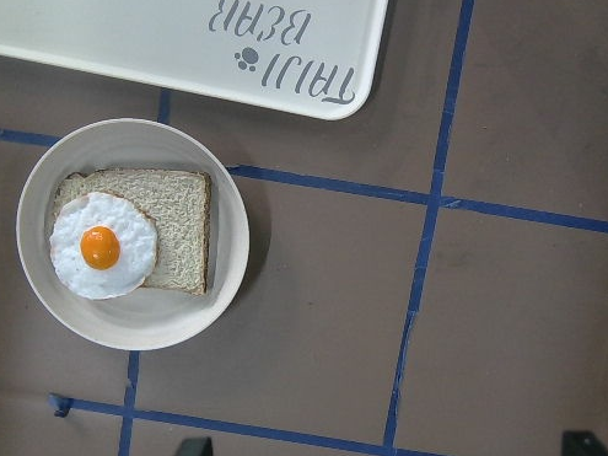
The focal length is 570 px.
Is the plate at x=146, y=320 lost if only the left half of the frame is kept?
No.
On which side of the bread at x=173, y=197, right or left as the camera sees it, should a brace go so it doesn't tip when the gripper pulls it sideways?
Right.
